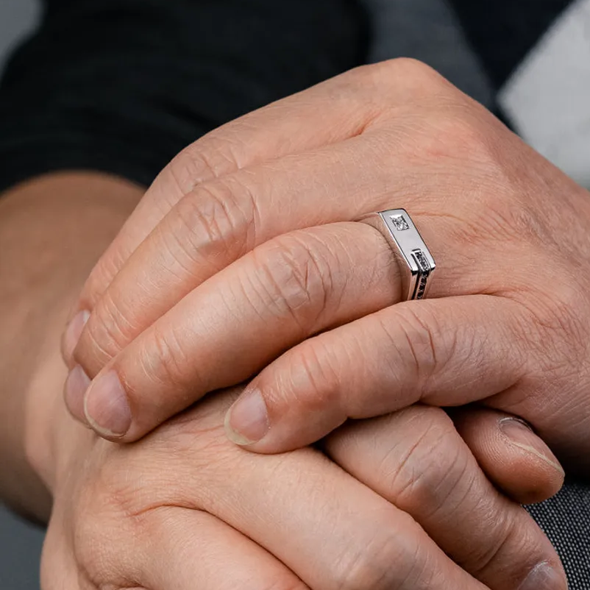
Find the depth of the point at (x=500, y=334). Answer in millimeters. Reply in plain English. The depth of the point at (x=500, y=334) is 292 millimetres.
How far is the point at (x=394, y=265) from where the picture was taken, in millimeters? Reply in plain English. The distance from the camera to the point at (x=394, y=265) is 295 millimetres.
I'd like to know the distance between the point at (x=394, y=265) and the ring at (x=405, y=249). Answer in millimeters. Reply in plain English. Going straight from the point at (x=394, y=265) to the ring at (x=405, y=249) covers 7 millimetres.
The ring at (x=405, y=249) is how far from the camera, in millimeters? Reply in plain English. The ring at (x=405, y=249) lies at roughly 290 millimetres from the camera.
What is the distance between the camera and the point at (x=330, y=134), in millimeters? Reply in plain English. The distance between the camera and the point at (x=330, y=134) comes out to 324 millimetres.
